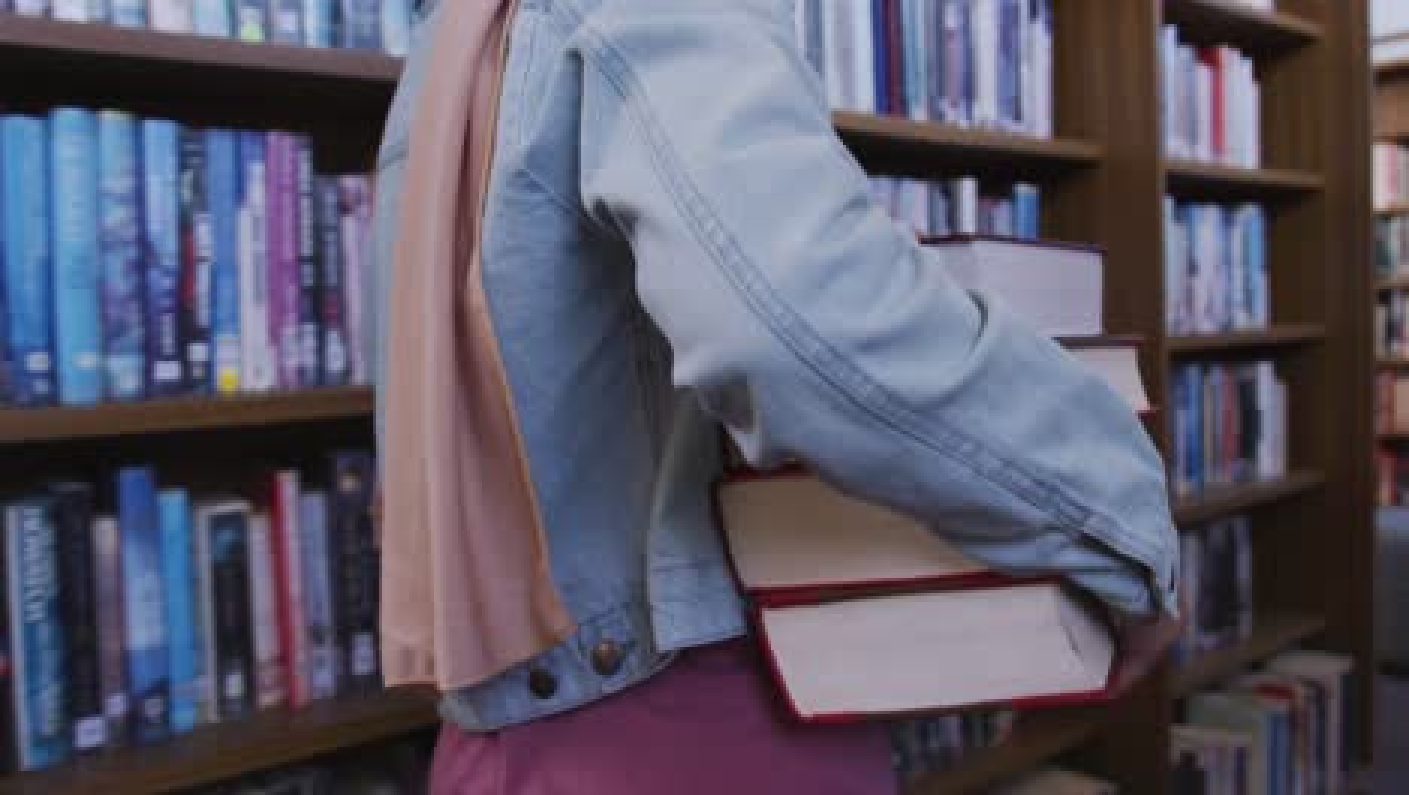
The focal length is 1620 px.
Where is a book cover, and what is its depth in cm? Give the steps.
Location: (76, 257)
Edges: (73, 109), (79, 402)
Apparent size = √((79 - 73)² + (402 - 109)²) = 293 px
Physical size ≈ 23.0 cm
Depth = focal length · physical size / apparent size = 1620 · 23.0 / 293 = 127.2 cm
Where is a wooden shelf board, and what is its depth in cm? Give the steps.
Location: (958, 146)
Edges: (838, 130), (1100, 158)
Apparent size = √((1100 - 838)² + (158 - 130)²) = 263 px
Physical size ≈ 29.2 cm
Depth = focal length · physical size / apparent size = 1620 · 29.2 / 263 = 179.9 cm
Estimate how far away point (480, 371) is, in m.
1.043
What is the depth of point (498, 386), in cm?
103.9
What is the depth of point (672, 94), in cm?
98.1
